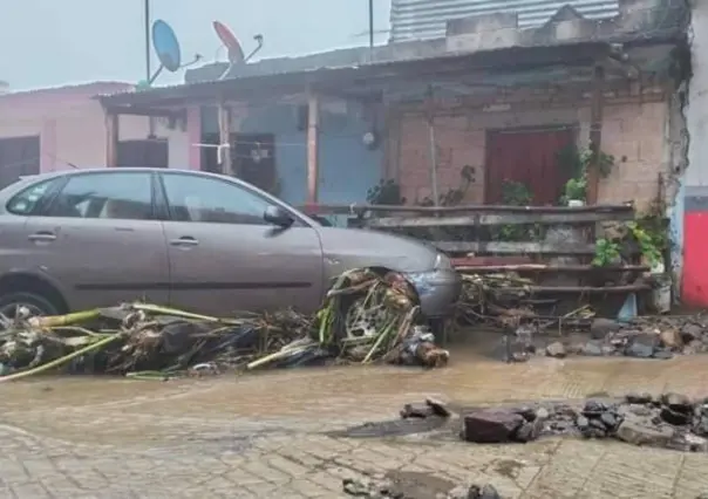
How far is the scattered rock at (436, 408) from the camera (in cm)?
476.2
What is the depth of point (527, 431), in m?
4.15
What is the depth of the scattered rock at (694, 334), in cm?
828.1
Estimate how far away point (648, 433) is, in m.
4.18
